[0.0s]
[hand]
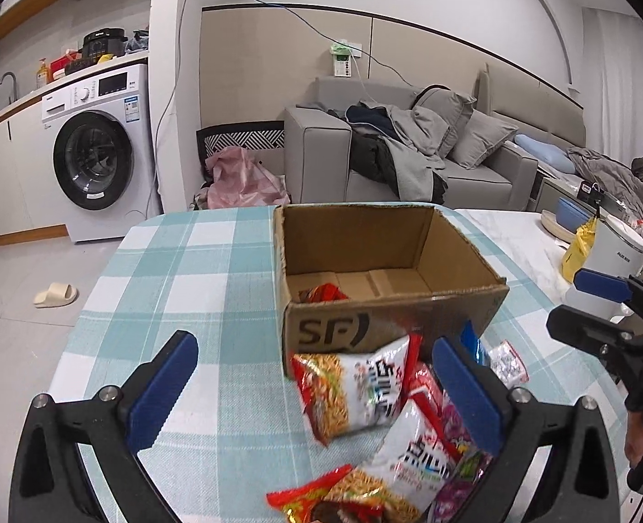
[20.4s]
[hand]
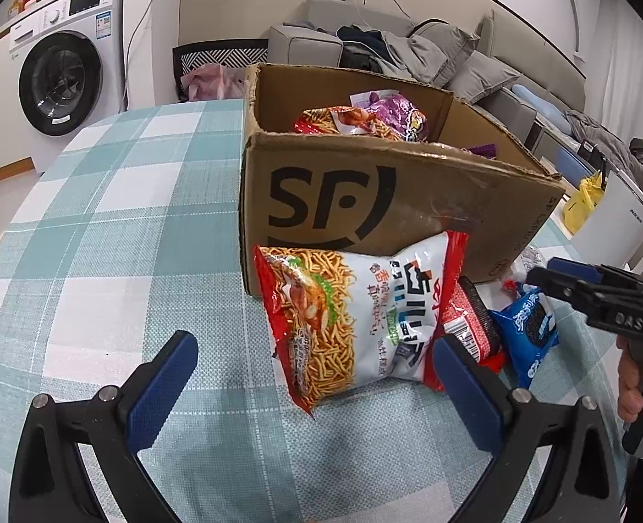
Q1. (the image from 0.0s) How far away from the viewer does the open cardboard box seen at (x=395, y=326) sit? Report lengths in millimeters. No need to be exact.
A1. About 217 millimetres.

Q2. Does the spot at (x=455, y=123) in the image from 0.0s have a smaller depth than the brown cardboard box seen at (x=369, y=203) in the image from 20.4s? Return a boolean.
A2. False

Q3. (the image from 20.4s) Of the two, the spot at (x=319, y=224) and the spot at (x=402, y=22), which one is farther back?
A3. The spot at (x=402, y=22).

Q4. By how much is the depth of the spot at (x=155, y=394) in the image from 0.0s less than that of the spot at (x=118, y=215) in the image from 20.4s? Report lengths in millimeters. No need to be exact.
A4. 121 millimetres.

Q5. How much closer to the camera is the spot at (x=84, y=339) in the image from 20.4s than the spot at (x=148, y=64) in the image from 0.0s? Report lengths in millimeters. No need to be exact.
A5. 674 millimetres.

